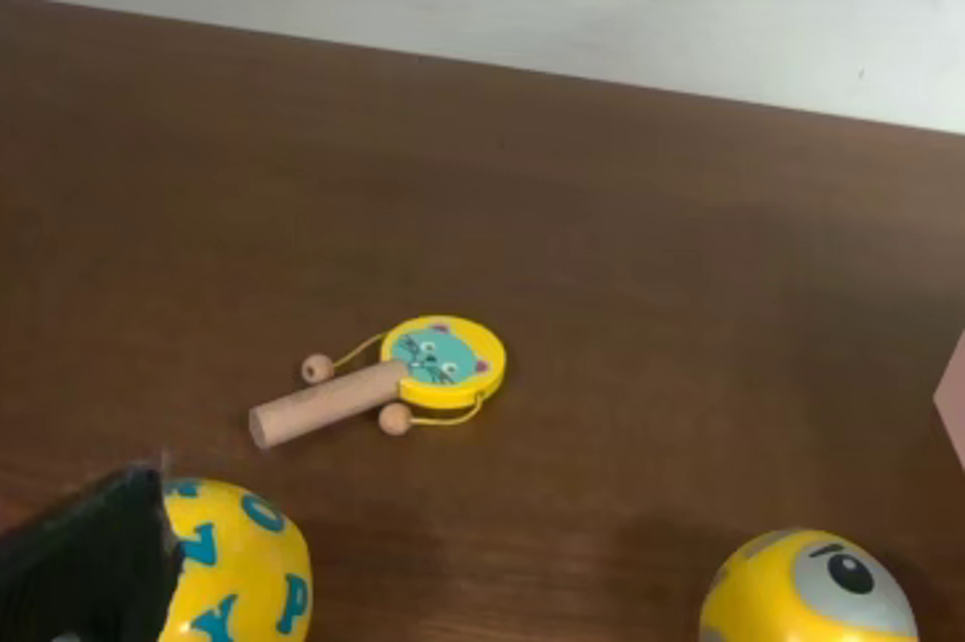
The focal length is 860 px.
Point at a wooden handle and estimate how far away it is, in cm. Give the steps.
Position in the image: (284, 417)
Opposite edges: (253, 430), (405, 373)
Apparent span = sqrt((405 - 253)^2 + (430 - 373)^2) = 162 px
Actual span: about 5.7 cm
Distance = focal length * actual span / apparent span = 860 * 5.7 / 162 = 30.3 cm
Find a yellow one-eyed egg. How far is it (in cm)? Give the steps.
Position in the image: (809, 611)
Opposite edges: (703, 604), (908, 604)
Apparent span = 908 - 703 = 205 px
Actual span: about 5.3 cm
Distance = focal length * actual span / apparent span = 860 * 5.3 / 205 = 22.2 cm
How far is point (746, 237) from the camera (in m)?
0.472
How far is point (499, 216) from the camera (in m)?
0.460
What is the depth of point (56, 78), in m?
0.535
